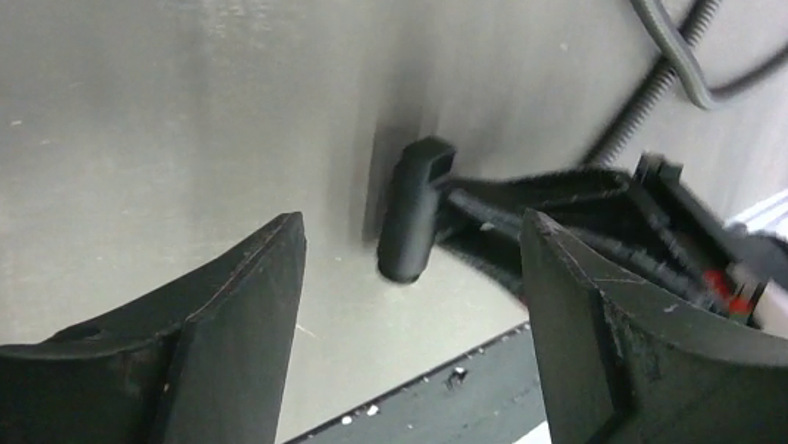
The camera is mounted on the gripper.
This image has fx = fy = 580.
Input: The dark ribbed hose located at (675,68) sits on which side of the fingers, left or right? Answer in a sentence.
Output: The dark ribbed hose located at (675,68) is positioned to the gripper's right.
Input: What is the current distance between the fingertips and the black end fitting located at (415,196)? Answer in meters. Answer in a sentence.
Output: The gap between the jaw tips and the black end fitting located at (415,196) is about 0.083 m.
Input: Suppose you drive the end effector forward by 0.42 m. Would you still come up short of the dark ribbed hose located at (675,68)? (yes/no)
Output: No
